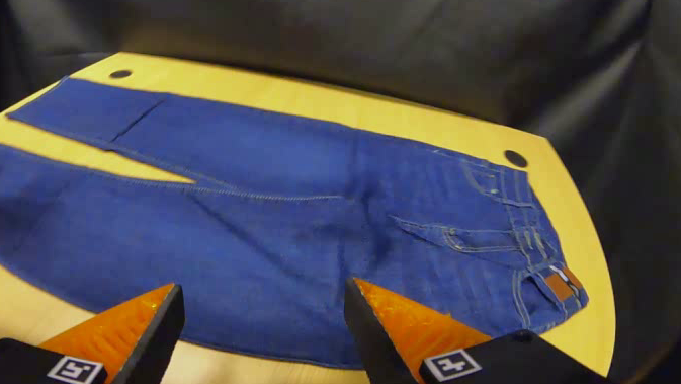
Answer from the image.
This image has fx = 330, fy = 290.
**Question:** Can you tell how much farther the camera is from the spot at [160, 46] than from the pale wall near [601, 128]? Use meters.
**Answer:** No pale wall visible.

